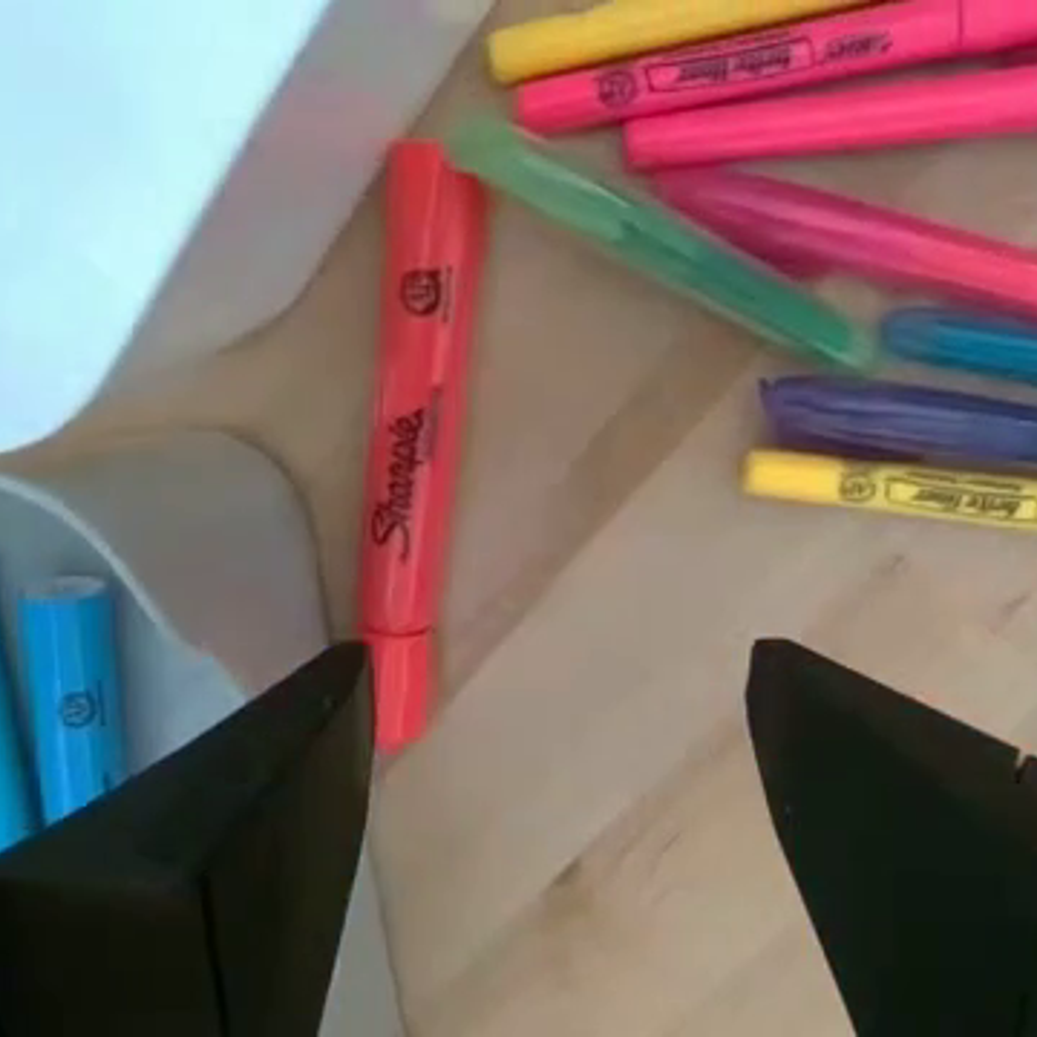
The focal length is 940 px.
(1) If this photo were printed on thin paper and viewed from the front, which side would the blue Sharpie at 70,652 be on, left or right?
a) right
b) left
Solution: b
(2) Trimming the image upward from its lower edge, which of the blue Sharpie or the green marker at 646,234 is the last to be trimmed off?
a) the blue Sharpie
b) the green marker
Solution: b
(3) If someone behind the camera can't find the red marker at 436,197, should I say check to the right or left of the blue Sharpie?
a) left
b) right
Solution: b
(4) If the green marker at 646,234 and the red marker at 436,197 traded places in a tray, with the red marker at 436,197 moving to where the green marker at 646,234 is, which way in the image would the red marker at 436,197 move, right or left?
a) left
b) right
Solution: b
